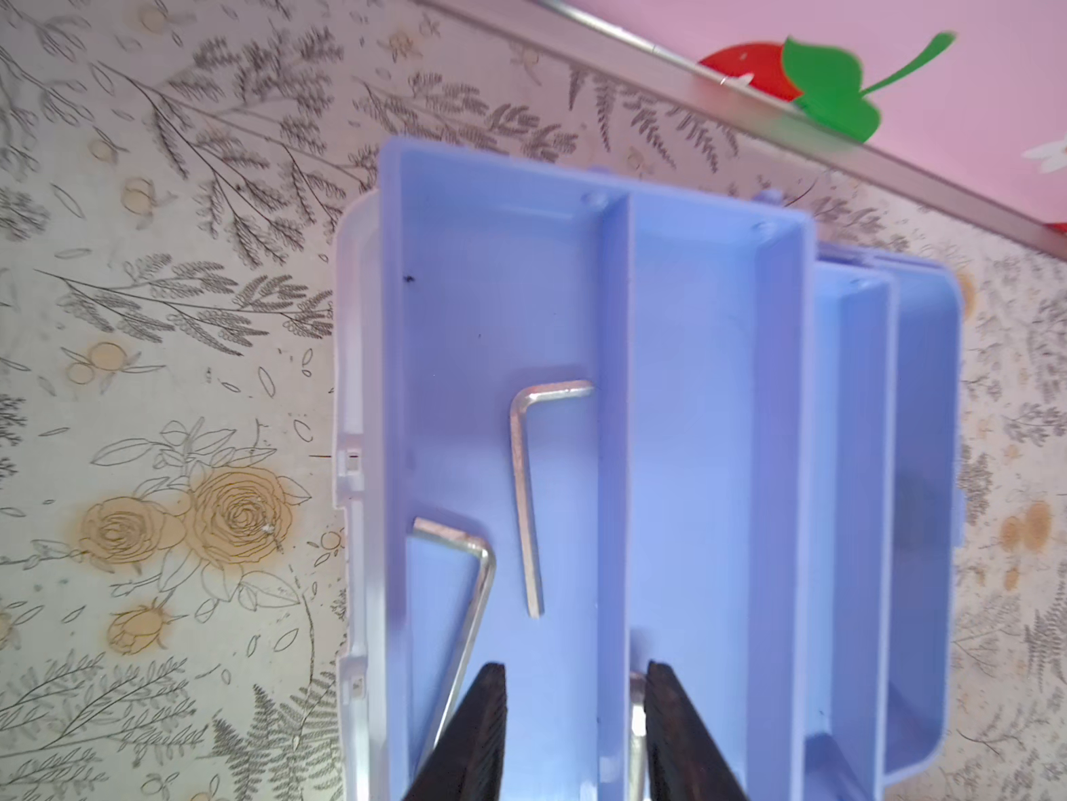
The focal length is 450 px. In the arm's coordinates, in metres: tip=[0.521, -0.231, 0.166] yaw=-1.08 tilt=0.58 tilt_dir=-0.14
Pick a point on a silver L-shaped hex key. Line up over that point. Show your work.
Silver L-shaped hex key: pixel (572, 388)
Going straight down, the gripper lands at: (521, 609)
Error right in the image: about 0.016 m
Error up in the image: about 0.061 m
Image right, in the arm's axes = (cos(yaw), sin(yaw)) = (cos(-1.08), sin(-1.08)) = (0.471, -0.882)
Image up, in the arm's axes = (-sin(yaw), cos(yaw)) = (0.882, 0.471)
Move = error right * image right + error up * image up = 0.016 * (0.471, -0.882) + 0.061 * (0.882, 0.471) = (0.061, 0.015) m
Goal = tip + move = (0.521, -0.231) + (0.061, 0.015) = (0.582, -0.216) m
Distance to move = sqrt(0.061^2 + 0.015^2) = 0.063 m
Lined up to begin with (within 0.02 m)? 0.063 >= 0.02, so no
